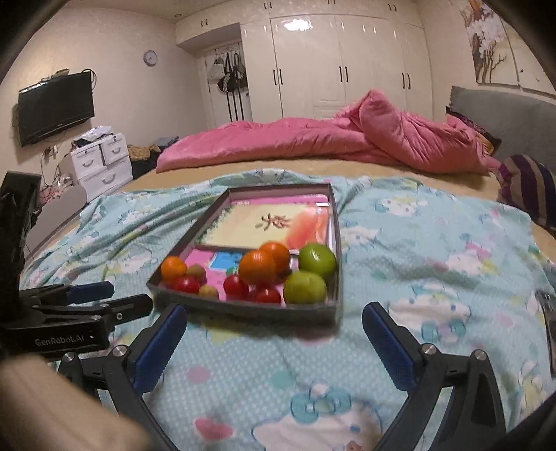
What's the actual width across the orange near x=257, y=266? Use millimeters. 39 mm
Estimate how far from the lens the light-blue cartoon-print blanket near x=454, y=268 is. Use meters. 0.200 m
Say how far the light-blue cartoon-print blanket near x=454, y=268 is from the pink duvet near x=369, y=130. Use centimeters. 60.2 cm
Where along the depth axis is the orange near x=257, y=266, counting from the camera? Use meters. 0.210 m
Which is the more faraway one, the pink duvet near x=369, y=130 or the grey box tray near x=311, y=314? the pink duvet
